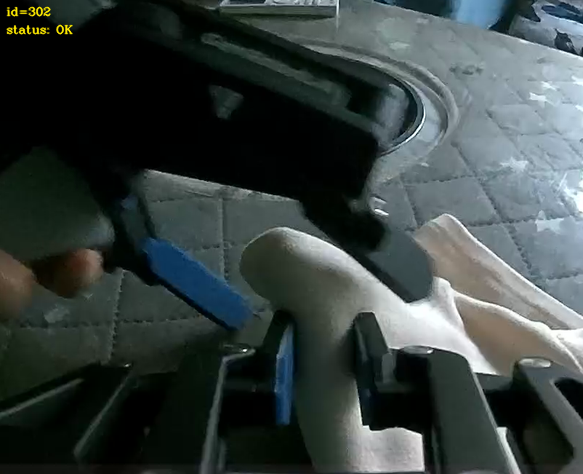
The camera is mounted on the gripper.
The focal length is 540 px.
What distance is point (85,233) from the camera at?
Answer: 14.9 centimetres
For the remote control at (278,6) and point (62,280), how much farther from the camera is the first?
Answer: 48.4 centimetres
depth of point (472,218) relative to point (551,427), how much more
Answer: 24.8 centimetres
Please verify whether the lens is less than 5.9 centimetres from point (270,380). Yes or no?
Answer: No
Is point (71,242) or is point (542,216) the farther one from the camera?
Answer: Point (542,216)
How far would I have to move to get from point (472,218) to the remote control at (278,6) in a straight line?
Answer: 44.7 centimetres
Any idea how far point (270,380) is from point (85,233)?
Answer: 7.9 centimetres
